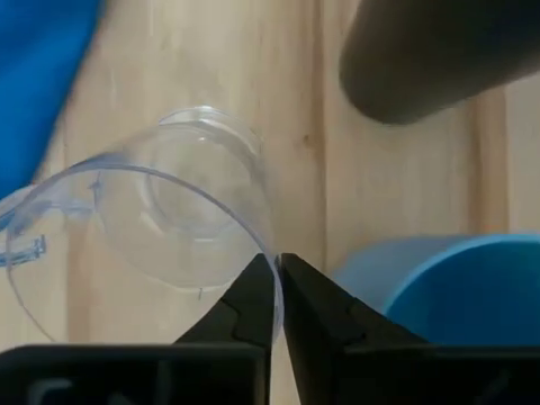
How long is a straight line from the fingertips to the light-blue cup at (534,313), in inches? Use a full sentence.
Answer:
Measured at the fingertips, my distance to the light-blue cup at (534,313) is 3 in.
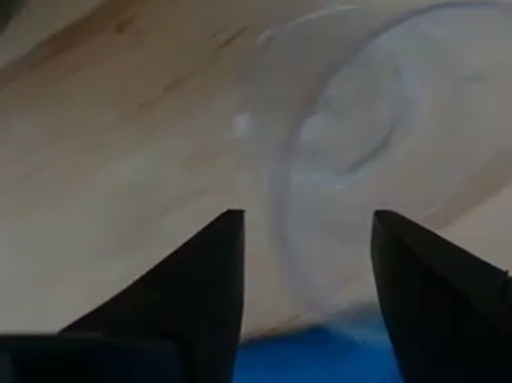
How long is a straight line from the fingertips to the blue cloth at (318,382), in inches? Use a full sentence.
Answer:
Measured at the fingertips, my distance to the blue cloth at (318,382) is 5 in.
